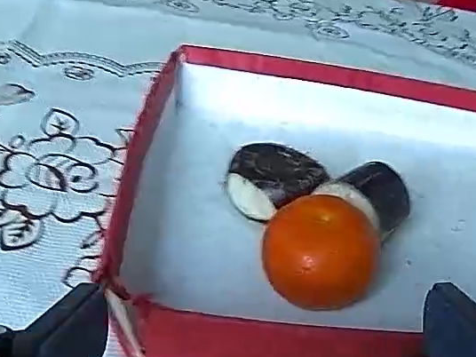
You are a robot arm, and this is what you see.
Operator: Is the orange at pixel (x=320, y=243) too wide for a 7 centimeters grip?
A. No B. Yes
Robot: A
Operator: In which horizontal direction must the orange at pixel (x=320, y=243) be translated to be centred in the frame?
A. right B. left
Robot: B
